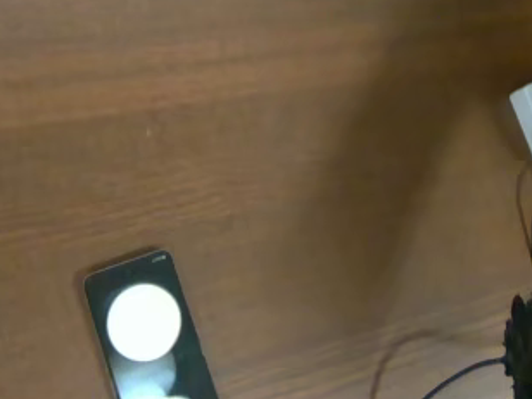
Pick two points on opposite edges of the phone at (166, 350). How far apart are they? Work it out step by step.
Actual span ~ 6.8 cm
Edge pixels: (110, 369), (197, 341)
Apparent span = sqrt((197 - 110)**2 + (369 - 341)**2) = 91 px
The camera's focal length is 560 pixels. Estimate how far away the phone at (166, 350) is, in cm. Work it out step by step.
Distance from the camera = focal length * actual span / apparent span = 560 * 6.8 / 91 = 41.8 cm
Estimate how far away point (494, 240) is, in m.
0.58
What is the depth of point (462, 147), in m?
0.61
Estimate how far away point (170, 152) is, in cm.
49.4
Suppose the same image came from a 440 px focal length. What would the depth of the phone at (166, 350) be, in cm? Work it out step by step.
Distance from the camera = focal length * actual span / apparent span = 440 * 6.8 / 91 = 32.9 cm
